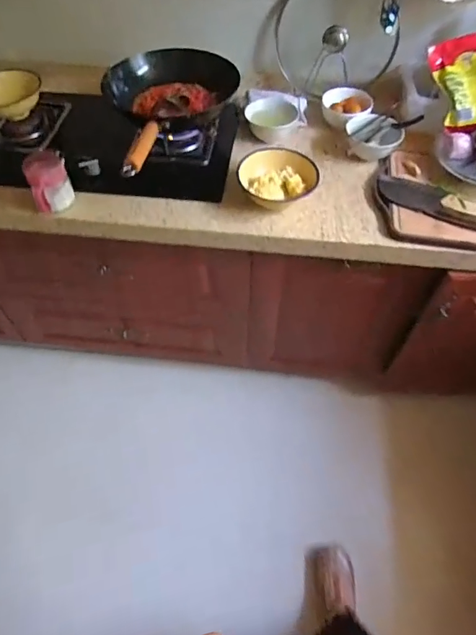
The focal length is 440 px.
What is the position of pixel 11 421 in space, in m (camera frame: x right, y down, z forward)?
(-0.883, 0.400, 1.735)

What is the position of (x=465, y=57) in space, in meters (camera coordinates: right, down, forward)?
(0.514, -0.589, 0.949)

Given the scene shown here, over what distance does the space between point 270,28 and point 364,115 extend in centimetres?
33.3

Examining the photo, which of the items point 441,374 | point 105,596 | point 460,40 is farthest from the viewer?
point 105,596

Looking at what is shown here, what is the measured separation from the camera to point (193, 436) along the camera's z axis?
1.79 metres

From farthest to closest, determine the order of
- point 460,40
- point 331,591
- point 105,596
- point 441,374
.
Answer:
point 105,596, point 441,374, point 331,591, point 460,40

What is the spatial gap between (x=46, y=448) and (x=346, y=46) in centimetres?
172.9

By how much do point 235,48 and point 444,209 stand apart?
28.45 inches

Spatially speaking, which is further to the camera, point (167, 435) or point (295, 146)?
point (167, 435)

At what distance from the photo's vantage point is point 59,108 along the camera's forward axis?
1.05 meters

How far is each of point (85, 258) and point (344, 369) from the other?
2.916 ft

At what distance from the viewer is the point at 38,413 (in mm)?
1766

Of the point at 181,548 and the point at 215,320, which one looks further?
the point at 181,548

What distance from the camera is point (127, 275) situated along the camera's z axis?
4.068ft

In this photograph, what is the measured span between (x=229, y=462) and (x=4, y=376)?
0.94 m

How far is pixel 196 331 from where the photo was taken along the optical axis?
1.35 m

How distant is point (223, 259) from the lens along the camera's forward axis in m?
1.06

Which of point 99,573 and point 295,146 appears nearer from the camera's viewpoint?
point 295,146

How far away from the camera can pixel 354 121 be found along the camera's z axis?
996mm

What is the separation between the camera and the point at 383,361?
4.541 ft

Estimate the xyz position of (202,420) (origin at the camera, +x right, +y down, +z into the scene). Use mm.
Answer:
(-144, 411, 1796)

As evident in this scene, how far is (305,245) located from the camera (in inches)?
36.61

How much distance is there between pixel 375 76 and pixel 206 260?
2.112 feet
